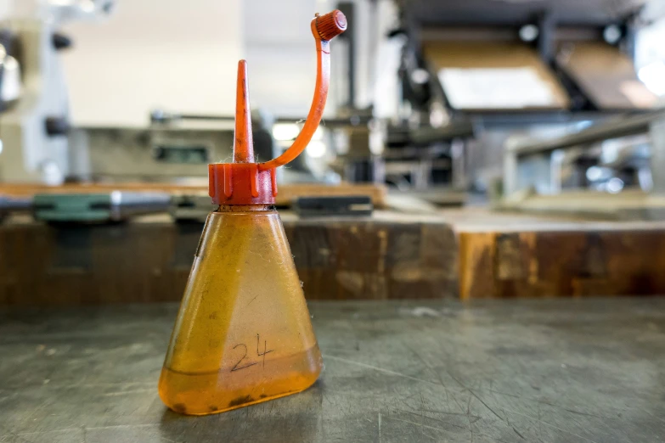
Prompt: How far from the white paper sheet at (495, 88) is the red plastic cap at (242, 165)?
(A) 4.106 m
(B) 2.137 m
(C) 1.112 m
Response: (C) 1.112 m

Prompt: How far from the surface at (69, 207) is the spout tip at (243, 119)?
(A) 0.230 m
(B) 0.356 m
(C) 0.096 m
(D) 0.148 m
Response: (A) 0.230 m

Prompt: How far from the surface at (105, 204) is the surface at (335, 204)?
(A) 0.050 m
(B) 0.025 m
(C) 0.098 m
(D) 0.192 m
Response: (D) 0.192 m

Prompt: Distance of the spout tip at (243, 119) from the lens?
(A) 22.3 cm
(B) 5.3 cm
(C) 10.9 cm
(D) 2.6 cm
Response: (A) 22.3 cm

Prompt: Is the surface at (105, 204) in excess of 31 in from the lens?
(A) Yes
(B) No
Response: (B) No

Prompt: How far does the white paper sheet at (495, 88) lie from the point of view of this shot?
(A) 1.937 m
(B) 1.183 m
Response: (B) 1.183 m

